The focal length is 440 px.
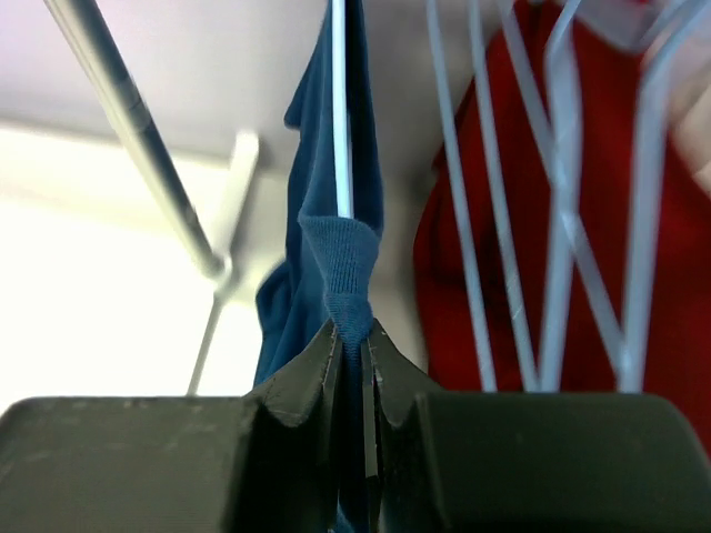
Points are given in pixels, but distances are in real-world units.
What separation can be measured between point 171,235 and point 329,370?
46.3 cm

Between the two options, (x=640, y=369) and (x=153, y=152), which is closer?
(x=640, y=369)

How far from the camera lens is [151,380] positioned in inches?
17.25

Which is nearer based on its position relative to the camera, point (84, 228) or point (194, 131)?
point (84, 228)

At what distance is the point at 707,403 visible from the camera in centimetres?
21.7

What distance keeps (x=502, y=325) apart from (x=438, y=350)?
8.0cm

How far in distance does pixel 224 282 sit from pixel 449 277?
235mm

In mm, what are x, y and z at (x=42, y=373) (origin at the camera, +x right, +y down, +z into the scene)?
(-310, 109, 434)

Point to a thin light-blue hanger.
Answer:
(340, 111)

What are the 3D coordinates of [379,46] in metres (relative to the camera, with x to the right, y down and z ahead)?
(0.025, -0.196, 0.391)

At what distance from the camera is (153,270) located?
488mm

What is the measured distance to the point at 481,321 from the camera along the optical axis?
44.4 cm

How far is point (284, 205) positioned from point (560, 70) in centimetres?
33.7

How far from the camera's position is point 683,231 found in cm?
21.4

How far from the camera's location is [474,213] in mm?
408

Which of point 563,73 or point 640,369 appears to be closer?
point 640,369

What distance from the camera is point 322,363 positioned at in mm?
100

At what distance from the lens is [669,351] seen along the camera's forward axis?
0.233 m
